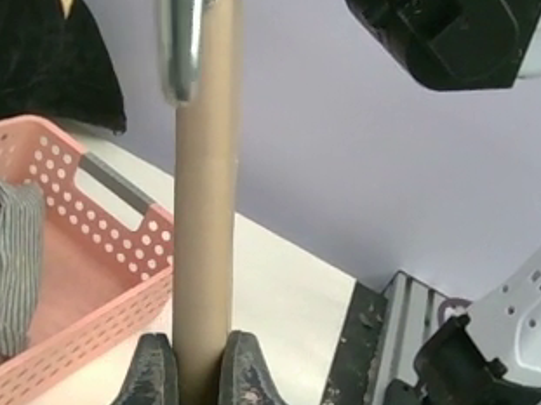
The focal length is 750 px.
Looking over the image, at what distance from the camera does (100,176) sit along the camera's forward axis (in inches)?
25.57

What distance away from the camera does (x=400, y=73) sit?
818 millimetres

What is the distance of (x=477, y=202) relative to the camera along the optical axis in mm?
854

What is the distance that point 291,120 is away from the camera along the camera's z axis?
0.861m

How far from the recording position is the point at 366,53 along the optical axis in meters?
0.816

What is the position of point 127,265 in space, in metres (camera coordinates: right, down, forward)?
(-0.128, 0.056, 0.656)

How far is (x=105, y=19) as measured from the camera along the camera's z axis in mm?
864

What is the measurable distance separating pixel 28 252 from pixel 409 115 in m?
0.445

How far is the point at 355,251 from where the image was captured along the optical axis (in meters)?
0.907

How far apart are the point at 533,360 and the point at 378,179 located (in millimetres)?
364

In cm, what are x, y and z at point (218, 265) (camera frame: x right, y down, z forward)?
(-0.9, 1.1, 12.5)

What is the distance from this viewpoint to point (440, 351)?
577 millimetres

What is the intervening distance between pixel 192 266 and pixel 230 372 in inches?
0.77

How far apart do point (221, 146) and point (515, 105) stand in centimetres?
73.5

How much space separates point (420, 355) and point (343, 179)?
1.029ft

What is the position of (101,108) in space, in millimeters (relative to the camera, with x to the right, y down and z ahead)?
(-187, -102, 821)

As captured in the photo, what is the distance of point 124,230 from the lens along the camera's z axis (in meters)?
0.652
